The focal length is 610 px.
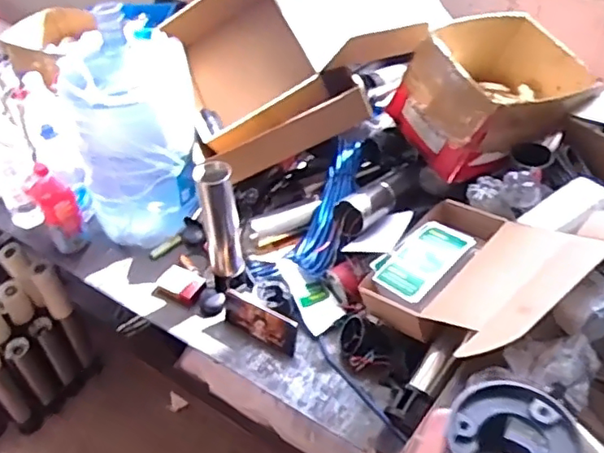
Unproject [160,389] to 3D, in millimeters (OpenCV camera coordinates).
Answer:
(-415, 474, 1736)

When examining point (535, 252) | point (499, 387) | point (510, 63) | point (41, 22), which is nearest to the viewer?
point (499, 387)

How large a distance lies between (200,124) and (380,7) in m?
0.496

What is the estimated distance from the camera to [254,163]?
47.95 inches

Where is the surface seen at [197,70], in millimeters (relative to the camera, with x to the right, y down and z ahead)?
(-257, -381, 1471)

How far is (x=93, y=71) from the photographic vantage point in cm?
120.7

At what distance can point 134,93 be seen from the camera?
1183 millimetres

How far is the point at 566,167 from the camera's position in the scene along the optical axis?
1212 millimetres

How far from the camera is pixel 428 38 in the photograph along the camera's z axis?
1193mm

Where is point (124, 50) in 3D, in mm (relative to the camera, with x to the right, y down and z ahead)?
(-355, -350, 1191)

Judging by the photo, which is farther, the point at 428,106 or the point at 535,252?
the point at 428,106

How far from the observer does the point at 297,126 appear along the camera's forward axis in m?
1.219

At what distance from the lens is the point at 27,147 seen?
57.15 inches

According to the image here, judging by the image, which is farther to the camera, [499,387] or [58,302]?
[58,302]

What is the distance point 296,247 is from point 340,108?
0.964ft

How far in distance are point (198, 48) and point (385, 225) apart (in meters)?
0.635

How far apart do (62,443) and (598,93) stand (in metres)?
1.569

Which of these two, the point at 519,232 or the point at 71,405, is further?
the point at 71,405

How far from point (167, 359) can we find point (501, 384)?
1.533 meters

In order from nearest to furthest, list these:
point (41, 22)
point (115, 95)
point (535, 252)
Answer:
1. point (535, 252)
2. point (115, 95)
3. point (41, 22)

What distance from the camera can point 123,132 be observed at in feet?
3.959

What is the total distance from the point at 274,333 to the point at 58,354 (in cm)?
88.3

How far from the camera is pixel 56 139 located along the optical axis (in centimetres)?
128.8
